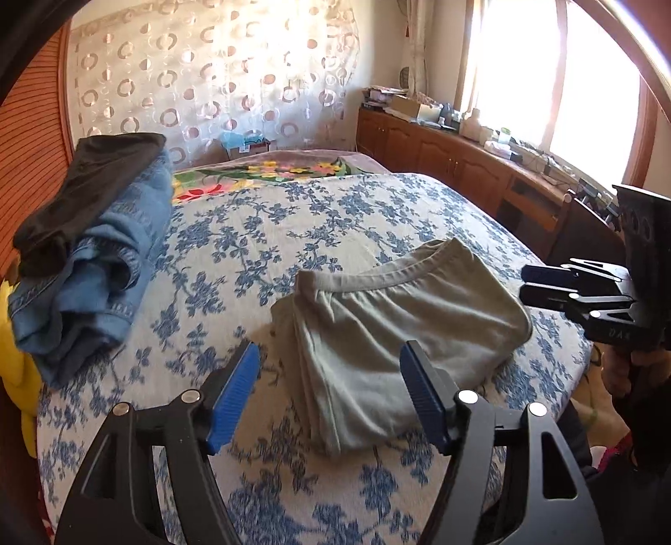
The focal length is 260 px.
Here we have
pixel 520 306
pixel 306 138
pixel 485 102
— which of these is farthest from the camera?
pixel 306 138

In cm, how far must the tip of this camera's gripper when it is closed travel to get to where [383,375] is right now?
5.7

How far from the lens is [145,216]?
7.29 inches

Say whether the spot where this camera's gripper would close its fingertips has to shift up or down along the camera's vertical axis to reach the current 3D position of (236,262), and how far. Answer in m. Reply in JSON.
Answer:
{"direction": "up", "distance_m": 0.055}

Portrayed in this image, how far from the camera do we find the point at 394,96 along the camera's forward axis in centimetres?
164.5

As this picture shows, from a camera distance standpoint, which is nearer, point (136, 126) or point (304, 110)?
point (136, 126)

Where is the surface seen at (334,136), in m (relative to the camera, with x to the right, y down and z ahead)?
(0.048, -1.281, 2.029)

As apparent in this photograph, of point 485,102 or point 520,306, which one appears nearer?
point 520,306

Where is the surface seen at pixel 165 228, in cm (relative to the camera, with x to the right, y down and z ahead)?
(-20.0, -6.5, 26.6)

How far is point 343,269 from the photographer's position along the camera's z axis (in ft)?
0.87

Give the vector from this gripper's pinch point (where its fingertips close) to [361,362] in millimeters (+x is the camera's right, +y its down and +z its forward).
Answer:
(22, 19, 36)

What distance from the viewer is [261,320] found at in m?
0.21

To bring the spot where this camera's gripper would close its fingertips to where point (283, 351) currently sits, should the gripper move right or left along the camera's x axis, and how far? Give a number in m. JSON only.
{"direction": "left", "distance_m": 0.034}

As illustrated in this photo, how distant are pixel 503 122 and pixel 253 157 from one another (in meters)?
1.71

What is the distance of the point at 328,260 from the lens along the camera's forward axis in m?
0.27

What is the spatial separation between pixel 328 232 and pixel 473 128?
68.20 inches

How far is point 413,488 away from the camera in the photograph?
12.1cm

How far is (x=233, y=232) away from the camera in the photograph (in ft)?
0.98

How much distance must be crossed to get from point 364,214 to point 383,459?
30.0 centimetres

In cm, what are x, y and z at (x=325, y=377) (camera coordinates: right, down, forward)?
(-0.2, 5.7, 14.6)

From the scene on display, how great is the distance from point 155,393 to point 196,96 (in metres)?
2.04

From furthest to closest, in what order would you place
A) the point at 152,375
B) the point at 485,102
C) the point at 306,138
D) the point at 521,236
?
the point at 306,138, the point at 485,102, the point at 521,236, the point at 152,375

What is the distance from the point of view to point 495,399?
0.548ft

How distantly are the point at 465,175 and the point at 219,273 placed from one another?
1.55m

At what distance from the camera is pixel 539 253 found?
1.08 meters

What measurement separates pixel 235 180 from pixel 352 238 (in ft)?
3.19

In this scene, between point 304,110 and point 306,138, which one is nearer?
point 304,110
